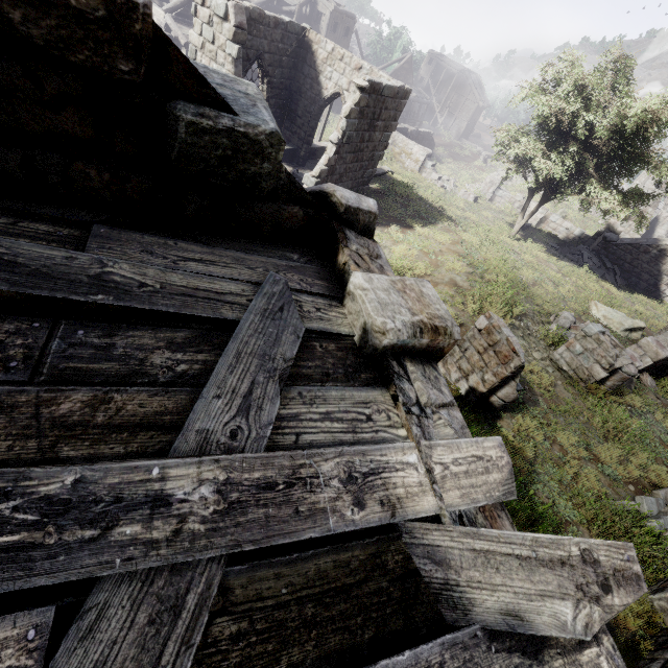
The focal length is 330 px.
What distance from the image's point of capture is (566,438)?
290 inches

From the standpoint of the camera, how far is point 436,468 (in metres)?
1.87

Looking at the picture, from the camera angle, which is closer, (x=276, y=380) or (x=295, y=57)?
(x=276, y=380)

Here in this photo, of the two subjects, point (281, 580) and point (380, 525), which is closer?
point (281, 580)

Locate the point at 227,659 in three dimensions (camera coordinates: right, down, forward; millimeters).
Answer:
(-354, 1075, 1104)

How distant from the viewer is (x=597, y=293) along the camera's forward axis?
57.6 feet

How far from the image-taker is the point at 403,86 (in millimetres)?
13102

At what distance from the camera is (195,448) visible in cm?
143

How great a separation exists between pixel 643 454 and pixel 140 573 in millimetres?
10383

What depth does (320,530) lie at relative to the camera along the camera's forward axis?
140cm

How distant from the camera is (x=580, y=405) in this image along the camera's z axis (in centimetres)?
884

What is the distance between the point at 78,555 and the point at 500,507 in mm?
2091

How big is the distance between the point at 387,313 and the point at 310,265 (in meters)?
0.90

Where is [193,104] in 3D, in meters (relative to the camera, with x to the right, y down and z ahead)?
(-0.82, -1.33, 1.94)

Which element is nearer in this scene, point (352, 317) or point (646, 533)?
point (352, 317)

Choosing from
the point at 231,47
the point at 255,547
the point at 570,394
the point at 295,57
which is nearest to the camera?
the point at 255,547

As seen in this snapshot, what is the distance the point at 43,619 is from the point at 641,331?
20.6 metres

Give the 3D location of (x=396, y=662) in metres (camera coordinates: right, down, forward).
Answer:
(0.23, 1.20, 1.22)

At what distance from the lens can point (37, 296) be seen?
1591 mm

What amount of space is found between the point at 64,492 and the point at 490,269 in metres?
13.8

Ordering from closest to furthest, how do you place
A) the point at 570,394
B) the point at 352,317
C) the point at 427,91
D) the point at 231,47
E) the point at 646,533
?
the point at 352,317
the point at 646,533
the point at 570,394
the point at 231,47
the point at 427,91

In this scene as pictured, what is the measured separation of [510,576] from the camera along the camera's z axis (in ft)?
4.95

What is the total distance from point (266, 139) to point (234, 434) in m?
1.82
